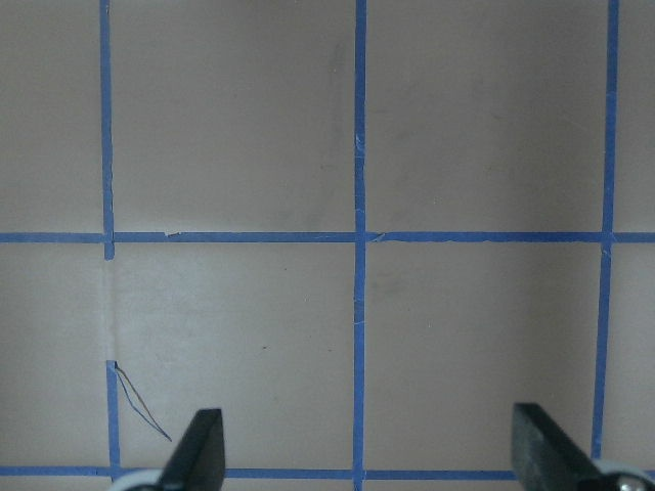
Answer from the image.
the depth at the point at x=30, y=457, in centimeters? approximately 48.6 centimeters
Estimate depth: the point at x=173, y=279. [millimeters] approximately 470 millimeters
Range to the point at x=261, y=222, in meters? approximately 0.464 meters
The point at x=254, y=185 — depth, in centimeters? approximately 46.2 centimeters
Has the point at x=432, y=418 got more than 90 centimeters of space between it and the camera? no
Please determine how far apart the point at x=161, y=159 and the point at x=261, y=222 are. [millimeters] approximately 114 millimeters
